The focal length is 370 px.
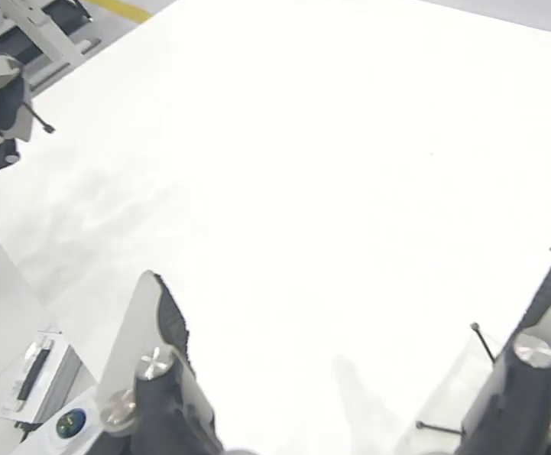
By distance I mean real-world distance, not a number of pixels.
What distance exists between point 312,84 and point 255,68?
0.095 metres

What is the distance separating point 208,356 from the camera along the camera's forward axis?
0.971ft

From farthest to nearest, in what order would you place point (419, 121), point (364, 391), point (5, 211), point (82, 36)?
point (82, 36) → point (5, 211) → point (419, 121) → point (364, 391)

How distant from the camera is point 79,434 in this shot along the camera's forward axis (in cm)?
63.1

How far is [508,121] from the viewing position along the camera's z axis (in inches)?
12.46

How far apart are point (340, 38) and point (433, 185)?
274 millimetres

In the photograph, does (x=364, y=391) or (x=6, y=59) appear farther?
(x=6, y=59)

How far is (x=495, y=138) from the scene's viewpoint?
1.024ft

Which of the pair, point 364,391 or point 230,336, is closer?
point 364,391

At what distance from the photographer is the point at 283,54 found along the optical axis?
1.618 ft

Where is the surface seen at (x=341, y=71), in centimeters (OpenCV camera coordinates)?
(9.0, -19.2, 43.7)

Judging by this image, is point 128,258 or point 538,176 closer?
point 538,176

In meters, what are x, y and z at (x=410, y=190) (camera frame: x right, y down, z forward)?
(0.133, -0.035, 0.315)

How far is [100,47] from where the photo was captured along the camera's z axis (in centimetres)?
218.7

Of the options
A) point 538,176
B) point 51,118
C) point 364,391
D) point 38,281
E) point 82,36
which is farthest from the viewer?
point 82,36

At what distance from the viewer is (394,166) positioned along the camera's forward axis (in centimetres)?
33.6

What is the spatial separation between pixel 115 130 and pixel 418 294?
0.445 metres

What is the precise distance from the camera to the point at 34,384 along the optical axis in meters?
1.120

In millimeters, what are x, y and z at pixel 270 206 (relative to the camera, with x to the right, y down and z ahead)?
(2, -19, 361)

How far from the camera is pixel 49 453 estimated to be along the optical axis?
2.121 feet

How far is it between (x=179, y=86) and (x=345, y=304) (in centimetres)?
40.0

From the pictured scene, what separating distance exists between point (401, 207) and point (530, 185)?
11.8cm

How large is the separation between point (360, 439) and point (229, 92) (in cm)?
43.1
